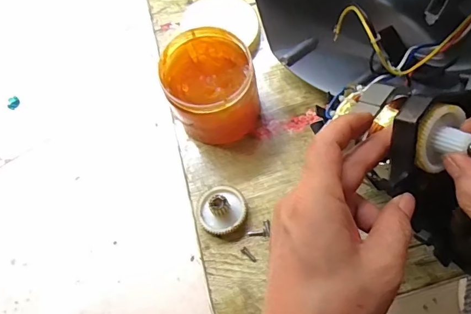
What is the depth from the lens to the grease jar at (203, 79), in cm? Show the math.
Edge pixels: (210, 26), (211, 145)
Physical span across the line of sight ≈ 11.3 cm
Apparent span = √((211 - 210)² + (145 - 26)²) = 119 px
Focal length ≈ 430 px
Distance = focal length × physical span / apparent span = 430 × 11.3 / 119 = 40.8 cm
